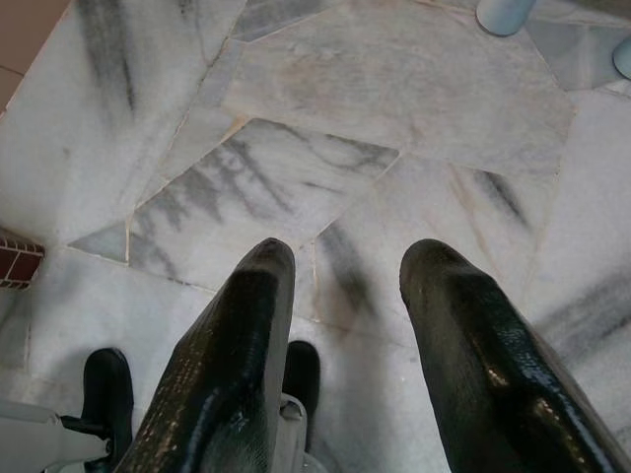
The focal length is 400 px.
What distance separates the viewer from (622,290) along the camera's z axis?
2.073 feet

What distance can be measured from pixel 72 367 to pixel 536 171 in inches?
32.32

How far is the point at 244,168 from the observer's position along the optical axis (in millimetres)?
684

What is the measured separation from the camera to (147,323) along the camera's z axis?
637mm

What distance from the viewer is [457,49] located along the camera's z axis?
71.5cm

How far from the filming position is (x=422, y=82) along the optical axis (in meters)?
0.70

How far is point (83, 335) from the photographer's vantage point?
63.7 cm

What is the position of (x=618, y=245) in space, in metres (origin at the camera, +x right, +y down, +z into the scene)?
(0.493, 0.020, 0.644)

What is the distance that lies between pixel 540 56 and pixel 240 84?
0.54 meters

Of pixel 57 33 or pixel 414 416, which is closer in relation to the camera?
pixel 414 416

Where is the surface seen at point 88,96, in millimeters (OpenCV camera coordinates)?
(-415, -251, 724)

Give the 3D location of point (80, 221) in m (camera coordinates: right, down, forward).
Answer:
(-0.400, -0.021, 0.675)

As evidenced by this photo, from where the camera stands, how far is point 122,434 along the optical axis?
58.9cm

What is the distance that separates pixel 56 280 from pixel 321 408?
0.48 metres

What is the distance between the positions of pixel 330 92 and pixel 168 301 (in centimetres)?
45.2

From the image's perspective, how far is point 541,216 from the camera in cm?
65.4

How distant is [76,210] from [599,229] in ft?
2.88

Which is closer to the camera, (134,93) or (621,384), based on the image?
(621,384)

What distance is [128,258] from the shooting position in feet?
2.16

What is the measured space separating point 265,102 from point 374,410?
1.777 feet

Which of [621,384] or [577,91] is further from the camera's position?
[577,91]
